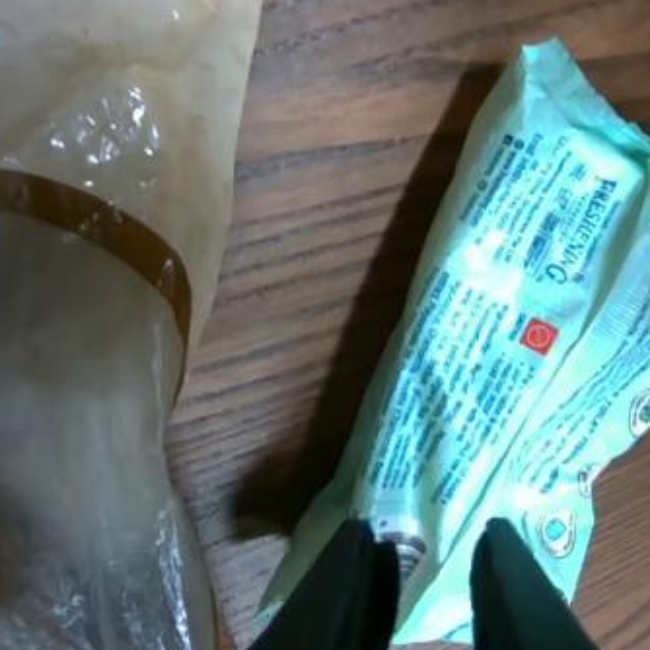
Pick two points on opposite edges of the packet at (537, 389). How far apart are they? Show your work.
True size ≈ 10.2 cm
Opposite edges: (426, 641), (649, 139)
Size in the image = √((649 − 426)² + (641 − 139)²) = 549 px
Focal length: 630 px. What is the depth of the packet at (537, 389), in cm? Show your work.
Depth = focal length × true size ÷ size in the image = 630 × 10.2 ÷ 549 = 11.7 cm
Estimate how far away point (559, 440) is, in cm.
12.5
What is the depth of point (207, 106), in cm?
10.7
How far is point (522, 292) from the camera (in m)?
0.111
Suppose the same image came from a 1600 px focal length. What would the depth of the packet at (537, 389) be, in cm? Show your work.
Depth = focal length × true size ÷ size in the image = 1600 × 10.2 ÷ 549 = 29.7 cm
